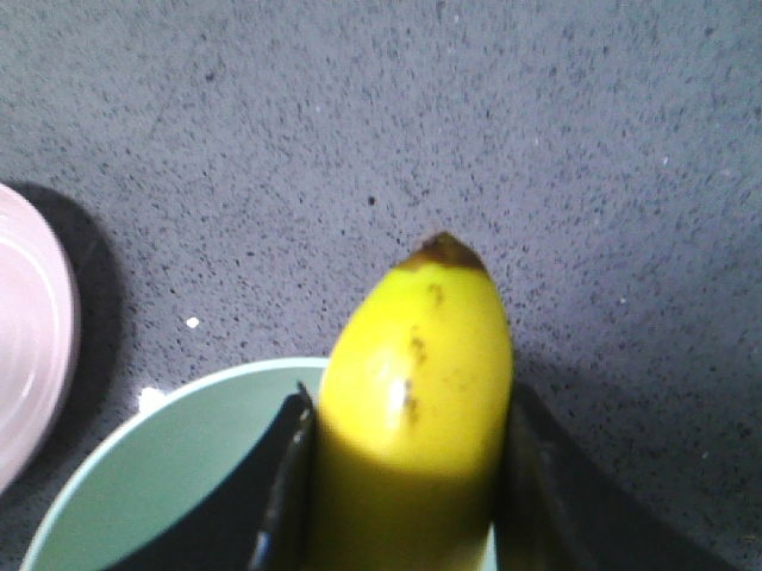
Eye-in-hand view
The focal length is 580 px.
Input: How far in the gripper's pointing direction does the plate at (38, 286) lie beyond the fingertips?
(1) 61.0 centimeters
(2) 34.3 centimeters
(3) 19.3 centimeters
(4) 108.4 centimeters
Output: (3)
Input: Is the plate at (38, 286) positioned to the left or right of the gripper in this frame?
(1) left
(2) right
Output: (1)
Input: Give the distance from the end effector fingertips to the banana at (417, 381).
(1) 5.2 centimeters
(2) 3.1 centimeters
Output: (2)
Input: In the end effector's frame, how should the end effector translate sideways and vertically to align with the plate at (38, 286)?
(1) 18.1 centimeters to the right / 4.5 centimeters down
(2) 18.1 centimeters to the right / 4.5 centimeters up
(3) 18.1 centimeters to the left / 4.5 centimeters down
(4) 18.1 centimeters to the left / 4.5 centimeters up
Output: (3)
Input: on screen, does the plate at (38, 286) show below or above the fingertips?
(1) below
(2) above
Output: (2)
